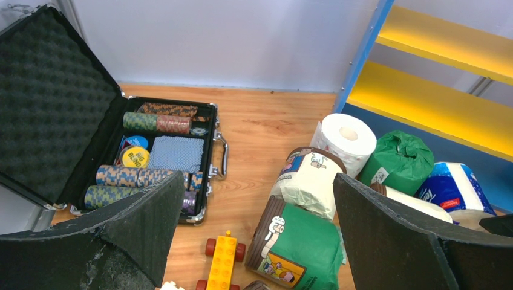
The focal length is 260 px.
(1) My fingers vs the small orange toy car: how far apart, left to right?
Solution: left by 5.1 cm
(2) Tell me whether the green roll located at (400, 165) is left or right of the end effector.
Solution: right
(3) How deep is the green roll located at (400, 165) relative to the fingertips, in the gripper's pointing direction?
Solution: 18.4 cm
(4) How far does the hand have to reach forward to get level with the small orange toy car?
Solution: 4.9 cm
